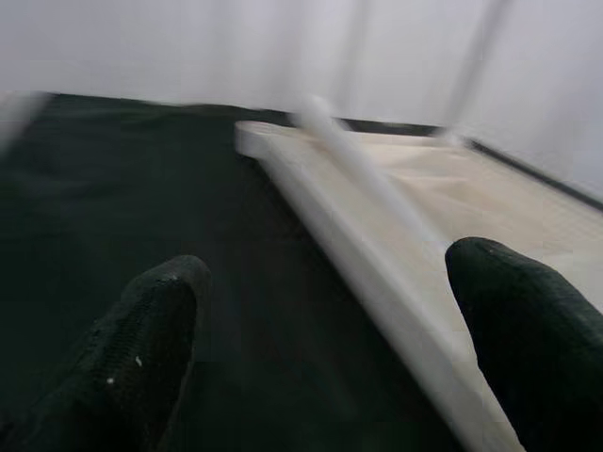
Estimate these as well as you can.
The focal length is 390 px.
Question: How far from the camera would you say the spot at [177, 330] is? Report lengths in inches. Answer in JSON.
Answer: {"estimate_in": 3.0}

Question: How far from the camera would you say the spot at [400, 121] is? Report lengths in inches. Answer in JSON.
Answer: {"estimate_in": 35.3}

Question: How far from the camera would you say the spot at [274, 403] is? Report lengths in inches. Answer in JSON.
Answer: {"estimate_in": 8.4}

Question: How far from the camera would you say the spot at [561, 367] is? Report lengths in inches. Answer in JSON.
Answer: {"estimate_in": 2.4}

